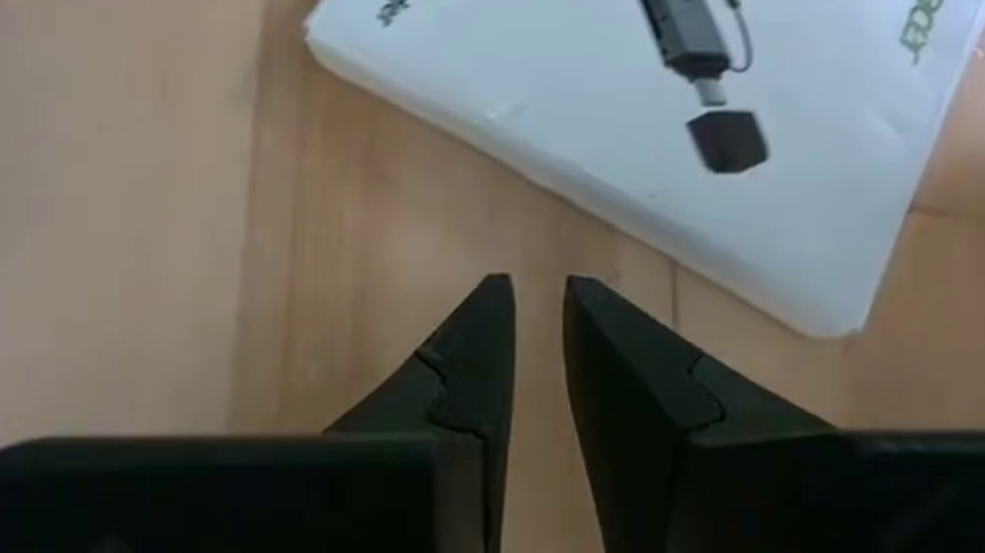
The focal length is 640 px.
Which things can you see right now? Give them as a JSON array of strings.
["white box with a printed device", "light wooden surface", "two dark gripper fingers"]
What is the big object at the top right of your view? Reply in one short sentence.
It looks like a white box with rounded corners and a picture of a device printed on it.
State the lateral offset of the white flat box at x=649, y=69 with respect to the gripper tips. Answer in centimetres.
The arm's lateral step to align the jaws with the white flat box at x=649, y=69 is 1.9 cm to the right.
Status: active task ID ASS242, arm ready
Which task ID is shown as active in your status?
ASS242
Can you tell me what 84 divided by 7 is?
It's 12.
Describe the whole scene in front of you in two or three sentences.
I'm looking down at a light wooden surface with a white box lying at an angle on it. The box has a dark gadget pictured on it and some green lettering near one edge. Two dark gripper fingers reach in from the bottom of the view, with nothing between them.
